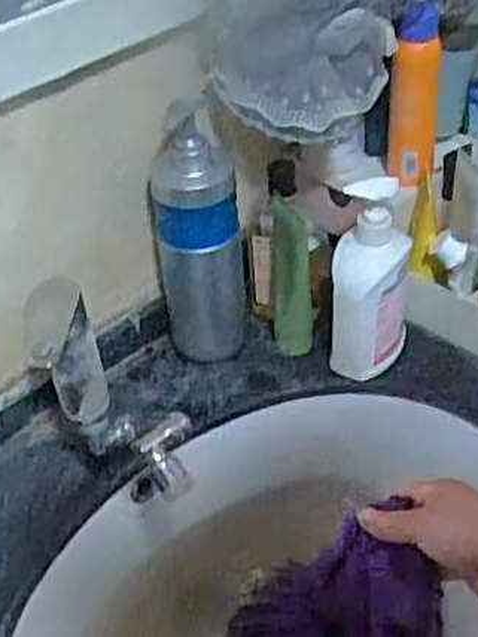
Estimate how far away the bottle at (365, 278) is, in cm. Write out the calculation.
Opposite edges: (375, 177), (363, 381)
Real span ≈ 18.6 cm
Span in the image = √((375 - 363)² + (381 - 177)²) = 204 px
Focal length ≈ 850 px
Depth = focal length × real span / span in the image = 850 × 18.6 / 204 = 77.5 cm
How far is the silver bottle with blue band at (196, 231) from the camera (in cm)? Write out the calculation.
Opposite edges: (182, 100), (209, 362)
Real span ≈ 24.6 cm
Span in the image = √((209 - 182)² + (362 - 100)²) = 263 px
Depth = focal length × real span / span in the image = 850 × 24.6 / 263 = 79.5 cm
